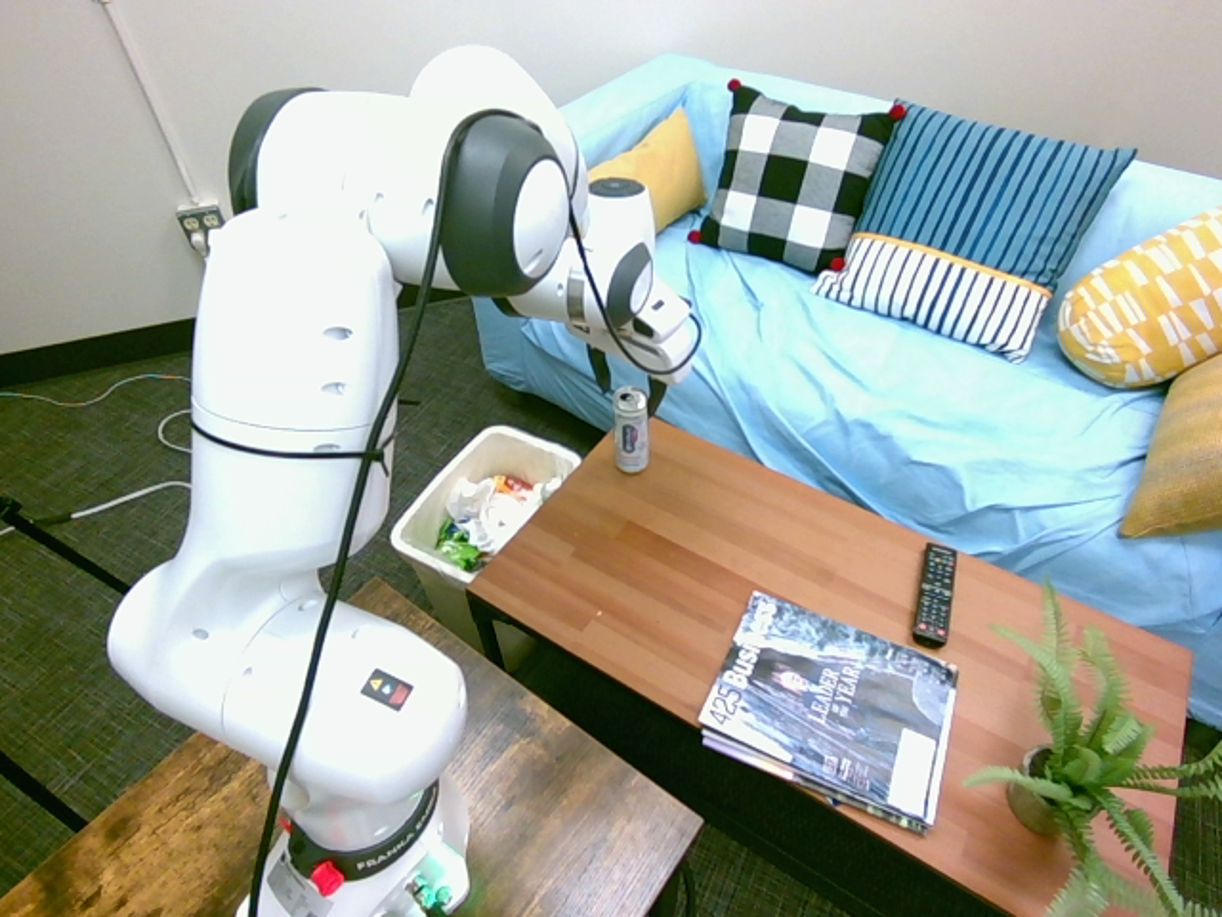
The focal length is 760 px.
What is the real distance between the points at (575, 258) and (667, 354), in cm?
19.0
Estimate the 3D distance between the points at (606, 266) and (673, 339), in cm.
16.9
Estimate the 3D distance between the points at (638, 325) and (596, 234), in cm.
14.6
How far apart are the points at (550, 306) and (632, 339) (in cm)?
18.1
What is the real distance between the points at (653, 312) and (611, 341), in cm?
10.6
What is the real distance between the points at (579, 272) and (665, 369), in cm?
21.5
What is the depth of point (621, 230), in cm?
82.8
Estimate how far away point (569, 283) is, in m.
0.819
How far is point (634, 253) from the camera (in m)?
0.830
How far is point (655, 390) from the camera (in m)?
1.040
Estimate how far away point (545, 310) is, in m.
0.846
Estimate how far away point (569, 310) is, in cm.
83.4
